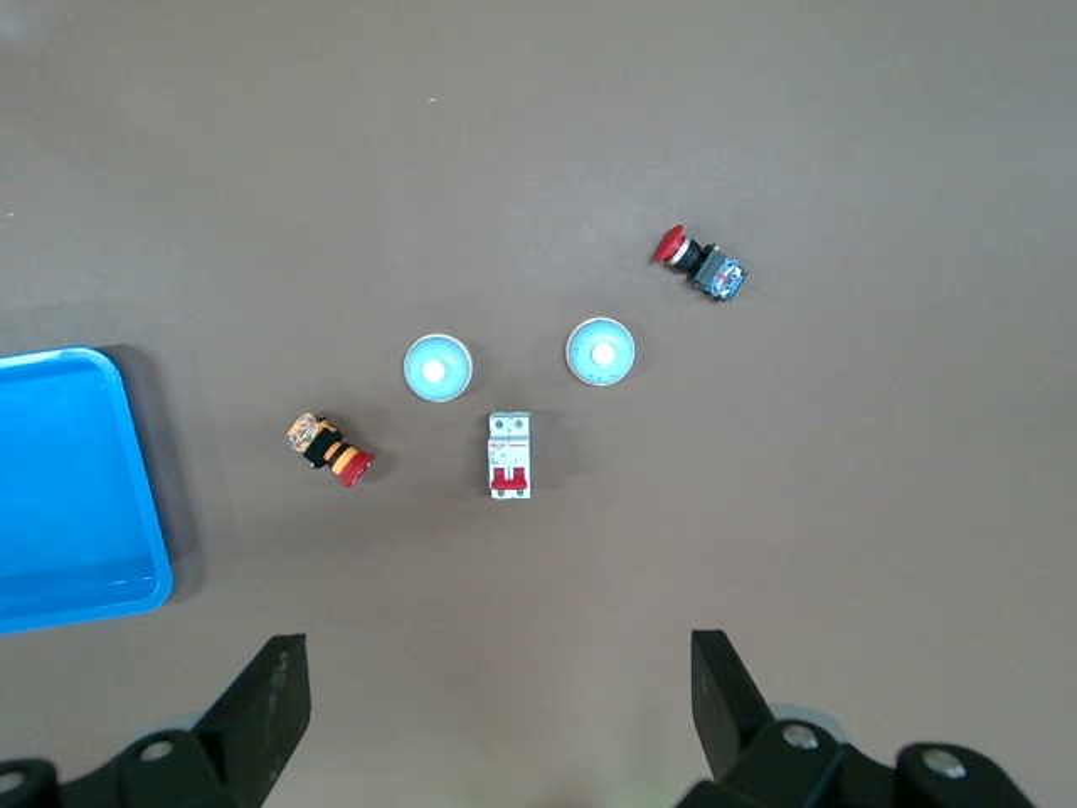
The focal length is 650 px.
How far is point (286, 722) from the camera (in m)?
0.138
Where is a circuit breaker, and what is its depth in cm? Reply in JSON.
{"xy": [510, 457], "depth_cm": 57.3}
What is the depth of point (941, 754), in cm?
9.6
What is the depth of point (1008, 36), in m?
0.574
